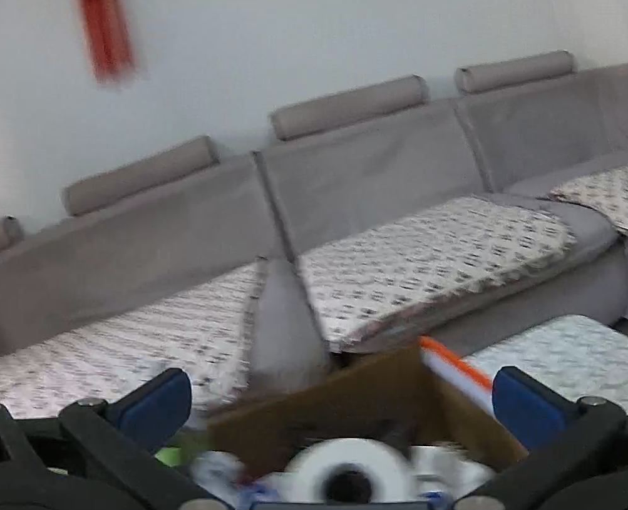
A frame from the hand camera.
Query: Find the depth of the spot at (18, 322).
A: 1.34 metres
B: 2.74 metres
Result: A
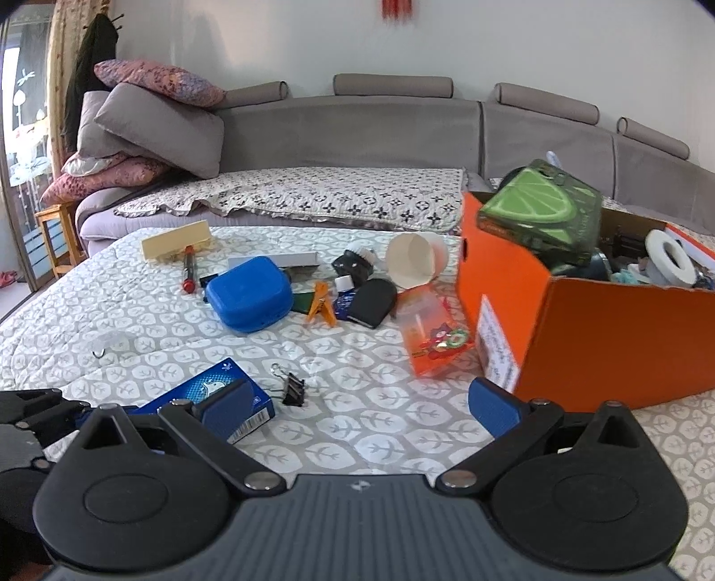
Query: Find the depth of the spot at (582, 138).
A: 0.59 metres
B: 1.12 metres
Result: B
